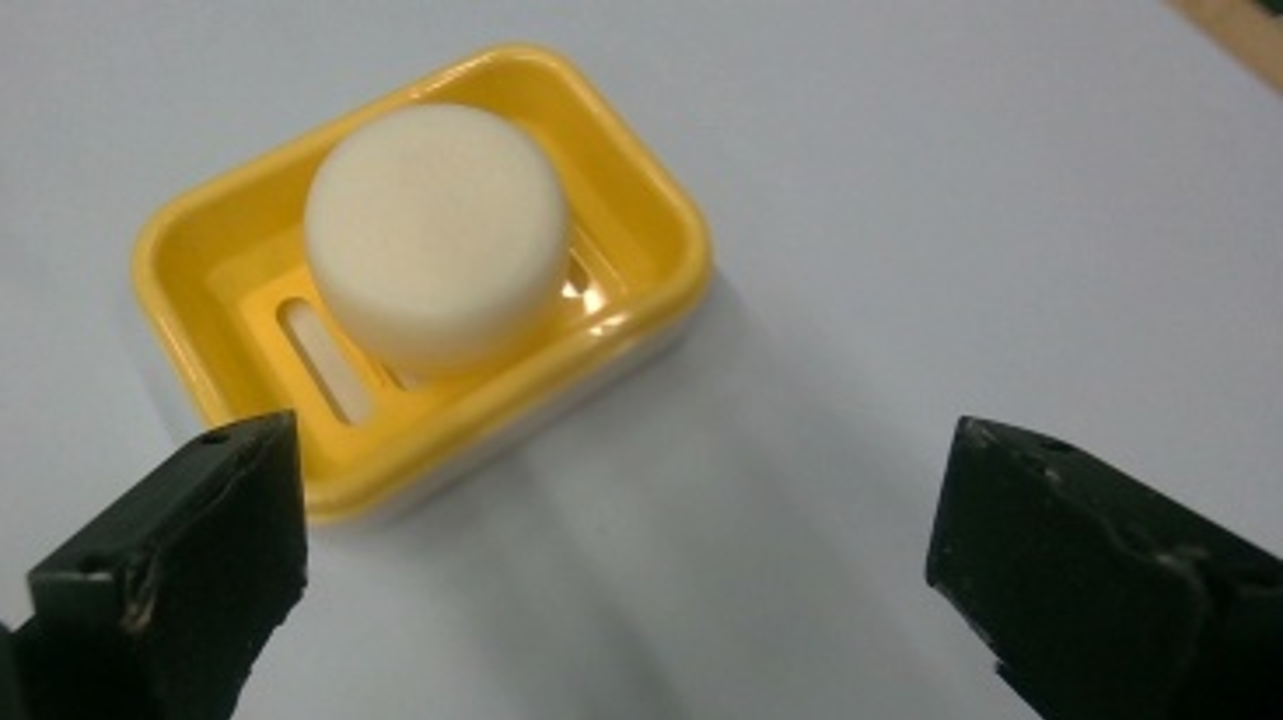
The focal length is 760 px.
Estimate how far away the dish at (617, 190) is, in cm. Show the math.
Real span ≈ 12.9 cm
Edges: (192, 397), (658, 164)
Span in the image = √((658 − 192)² + (397 − 164)²) = 521 px
Distance from the camera = focal length × real span / span in the image = 760 × 12.9 / 521 = 18.8 cm
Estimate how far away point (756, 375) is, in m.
0.219
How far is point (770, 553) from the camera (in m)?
0.201
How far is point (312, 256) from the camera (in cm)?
17.9
